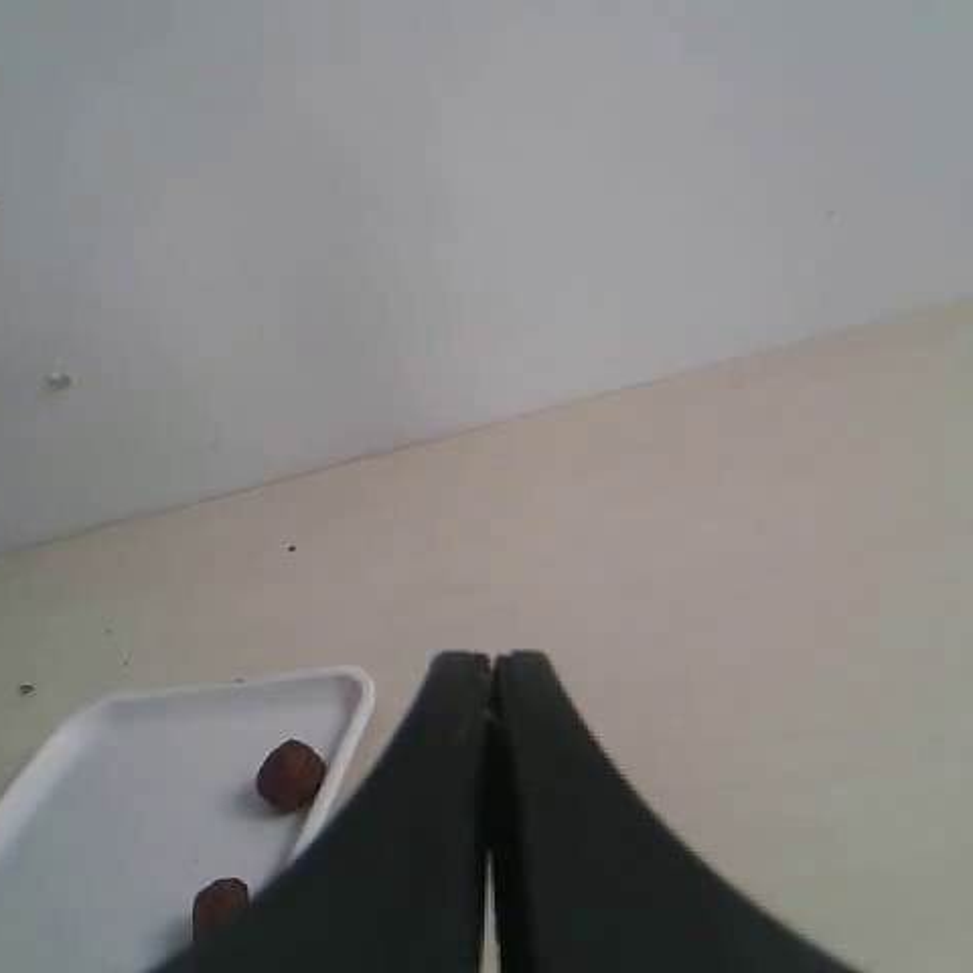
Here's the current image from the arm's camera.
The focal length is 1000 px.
> if the hand moves 40 centimetres straight ahead, does it still fall short of the tray at x=86, y=811
Return a boolean.
false
> Do I correct left or right to get aligned with the tray at x=86, y=811?
Left, that's it.
> Should the arm shift up or down, in the image from its camera, to be aimed at the tray at x=86, y=811?
The gripper should go down.
